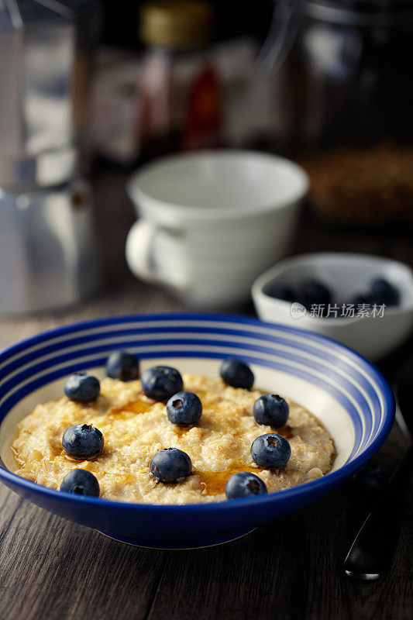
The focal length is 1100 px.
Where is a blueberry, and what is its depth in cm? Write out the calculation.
Pixel: (83, 441)
Opposite edges: (62, 439), (104, 442)
Size in the image = √((104 - 62)² + (442 - 439)²) = 42 px
Real size ≈ 1.8 cm
Depth = focal length × real size / size in the image = 1100 × 1.8 / 42 = 47.1 cm
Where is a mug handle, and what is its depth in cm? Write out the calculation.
Pixel: (146, 255)
Opposite edges: (131, 228), (181, 291)
Size in the image = √((181 - 131)² + (291 - 228)²) = 80 px
Real size ≈ 4.8 cm
Depth = focal length × real size / size in the image = 1100 × 4.8 / 80 = 66.0 cm
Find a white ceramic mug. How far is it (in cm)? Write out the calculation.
Pixel: (212, 222)
Opposite edges: (129, 262), (305, 177)
Size in the image = √((305 - 129)² + (262 - 177)²) = 195 px
Real size ≈ 11.9 cm
Depth = focal length × real size / size in the image = 1100 × 11.9 / 195 = 67.1 cm
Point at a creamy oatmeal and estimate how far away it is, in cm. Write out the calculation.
Pixel: (155, 432)
Opposite edges: (13, 442), (332, 444)
Size in the image = √((332 - 13)² + (444 - 442)²) = 319 px
Real size ≈ 13.8 cm
Depth = focal length × real size / size in the image = 1100 × 13.8 / 319 = 47.6 cm
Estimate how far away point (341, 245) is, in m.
0.761
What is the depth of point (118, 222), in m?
0.808
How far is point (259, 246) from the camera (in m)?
0.659
